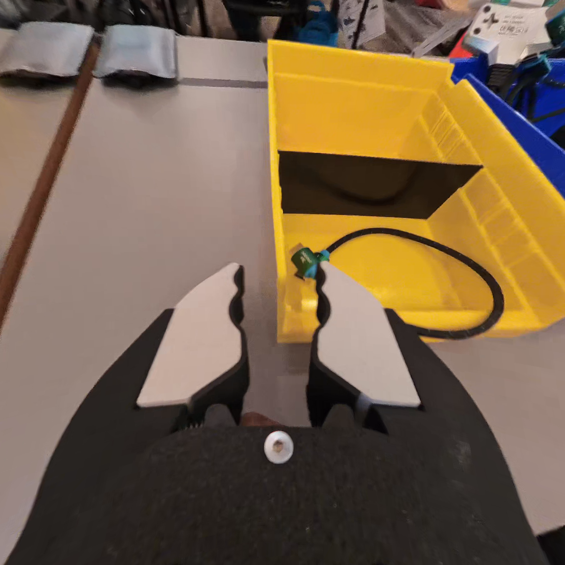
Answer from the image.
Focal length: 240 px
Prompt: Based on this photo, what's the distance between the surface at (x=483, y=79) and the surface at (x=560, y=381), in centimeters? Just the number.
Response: 35.5

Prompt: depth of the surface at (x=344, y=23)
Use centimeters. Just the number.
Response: 181.1

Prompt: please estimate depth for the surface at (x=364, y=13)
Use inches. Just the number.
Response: 56.8

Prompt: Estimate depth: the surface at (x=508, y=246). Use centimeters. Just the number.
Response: 20.1

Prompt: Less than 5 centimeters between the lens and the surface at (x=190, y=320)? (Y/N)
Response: N

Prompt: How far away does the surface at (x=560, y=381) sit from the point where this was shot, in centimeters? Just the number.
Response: 21.7

